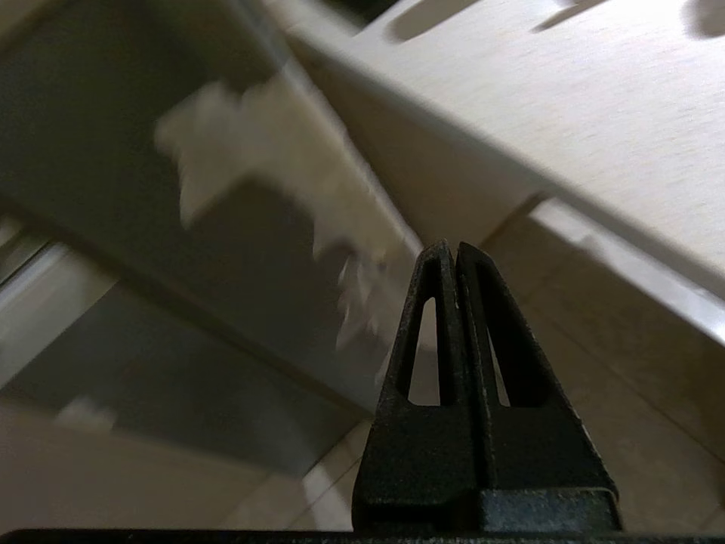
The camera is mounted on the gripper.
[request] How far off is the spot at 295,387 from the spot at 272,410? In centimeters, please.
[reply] My estimate is 6.8 centimetres.
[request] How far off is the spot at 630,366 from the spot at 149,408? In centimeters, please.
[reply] My estimate is 99.3 centimetres.
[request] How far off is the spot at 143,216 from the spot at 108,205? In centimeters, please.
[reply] My estimate is 4.5 centimetres.
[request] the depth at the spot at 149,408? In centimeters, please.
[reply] Roughly 87.5 centimetres.
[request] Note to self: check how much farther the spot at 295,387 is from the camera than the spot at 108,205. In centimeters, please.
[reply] It's 41.2 centimetres farther away.
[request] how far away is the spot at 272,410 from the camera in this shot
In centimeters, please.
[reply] About 106.5 centimetres.
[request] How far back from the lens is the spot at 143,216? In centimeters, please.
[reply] The spot at 143,216 sits about 68.7 centimetres away.
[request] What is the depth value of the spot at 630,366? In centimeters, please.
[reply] Maybe 106.7 centimetres.
